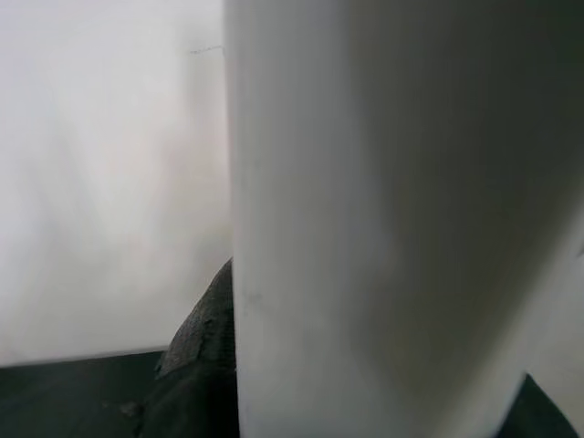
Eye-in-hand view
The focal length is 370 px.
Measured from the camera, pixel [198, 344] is 6 cm away.
